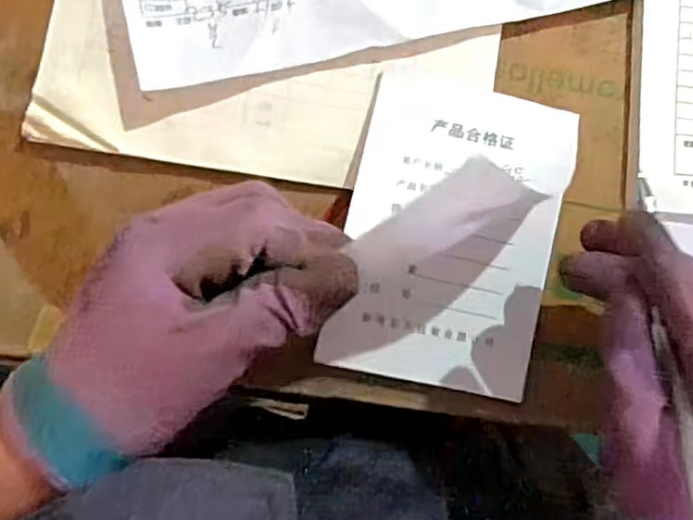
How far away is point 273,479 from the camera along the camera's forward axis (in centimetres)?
25.3

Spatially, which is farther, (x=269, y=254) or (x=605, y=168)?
(x=605, y=168)

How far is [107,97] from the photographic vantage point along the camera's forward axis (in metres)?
0.323

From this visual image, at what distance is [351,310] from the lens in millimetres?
322

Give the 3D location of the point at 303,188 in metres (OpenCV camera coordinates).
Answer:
(-0.020, -0.036, 0.330)

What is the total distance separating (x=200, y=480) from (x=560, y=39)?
0.252 metres

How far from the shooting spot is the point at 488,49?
0.316 meters

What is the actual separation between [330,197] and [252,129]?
49mm

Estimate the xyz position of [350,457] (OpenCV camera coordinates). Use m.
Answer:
(0.004, 0.091, 0.335)

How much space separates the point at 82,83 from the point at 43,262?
0.276 feet

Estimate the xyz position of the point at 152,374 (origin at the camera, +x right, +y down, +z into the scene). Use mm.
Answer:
(-65, 38, 254)

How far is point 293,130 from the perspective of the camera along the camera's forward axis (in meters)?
0.321

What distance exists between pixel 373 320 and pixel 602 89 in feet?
0.533

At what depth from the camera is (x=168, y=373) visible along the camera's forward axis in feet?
0.836

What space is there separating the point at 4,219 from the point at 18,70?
0.225 feet

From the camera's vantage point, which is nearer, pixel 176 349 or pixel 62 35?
pixel 176 349

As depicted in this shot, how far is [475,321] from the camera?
1.054ft

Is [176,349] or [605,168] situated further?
[605,168]

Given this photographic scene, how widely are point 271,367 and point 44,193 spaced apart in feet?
0.436

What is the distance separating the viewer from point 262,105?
32.0 cm

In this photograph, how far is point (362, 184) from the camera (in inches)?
12.00
